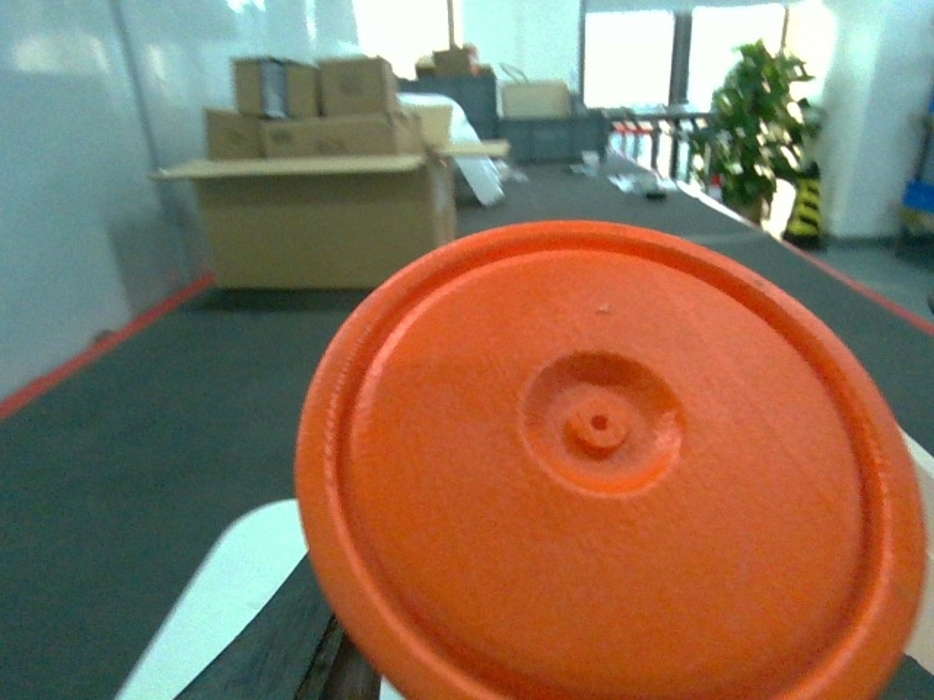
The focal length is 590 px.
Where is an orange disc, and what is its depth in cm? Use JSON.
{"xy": [599, 470], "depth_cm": 7.2}
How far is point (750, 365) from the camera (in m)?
0.07
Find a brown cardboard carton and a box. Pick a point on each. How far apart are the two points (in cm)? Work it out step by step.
Brown cardboard carton: at (235, 137), depth ≈ 111.5 cm
Box: at (358, 86), depth ≈ 108.0 cm
Gap across the image ≈ 25.4 cm
Depth gap = 111.5 - 108.0 = 3.5 cm
Total distance = √(gap across the image² + depth gap²) = √(25.4² + 3.5²) = 25.6 cm
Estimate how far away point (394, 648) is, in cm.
6.3
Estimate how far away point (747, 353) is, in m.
0.07
